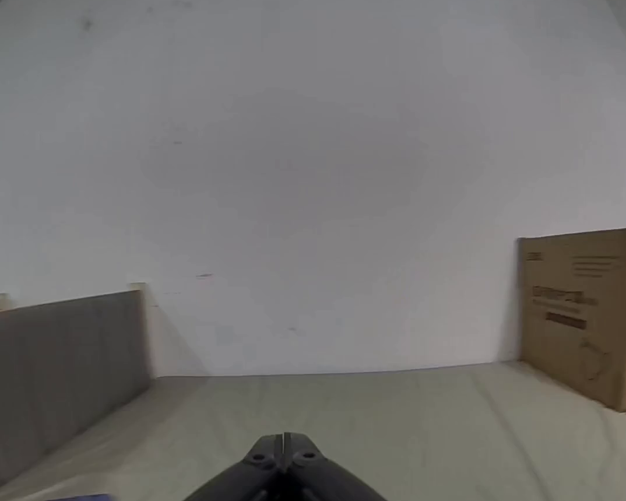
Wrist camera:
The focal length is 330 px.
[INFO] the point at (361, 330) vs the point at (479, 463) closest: the point at (479, 463)
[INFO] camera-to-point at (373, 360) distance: 1.19 meters
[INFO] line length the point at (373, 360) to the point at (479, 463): 0.69 meters
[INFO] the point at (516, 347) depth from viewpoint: 1.11 meters
